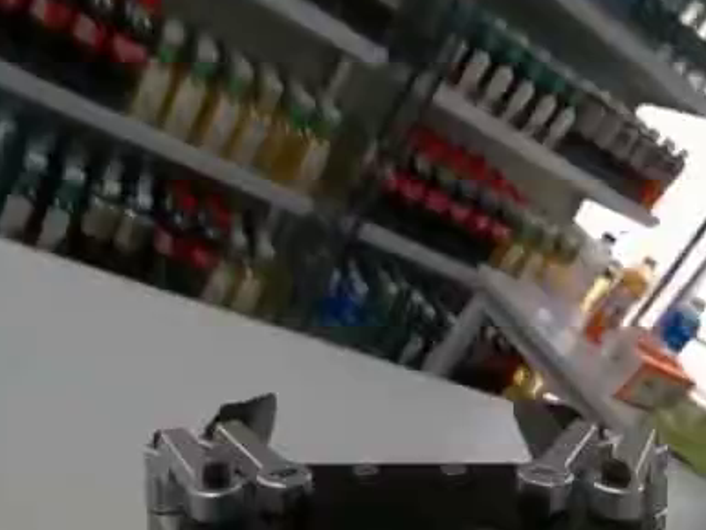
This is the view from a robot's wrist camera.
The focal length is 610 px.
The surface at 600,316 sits 1.3 m from the camera.
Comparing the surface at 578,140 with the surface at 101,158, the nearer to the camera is the surface at 101,158.
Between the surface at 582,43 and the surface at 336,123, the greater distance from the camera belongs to the surface at 582,43.
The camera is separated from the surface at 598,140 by 1.6 m.
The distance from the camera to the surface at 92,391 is 0.4 m.
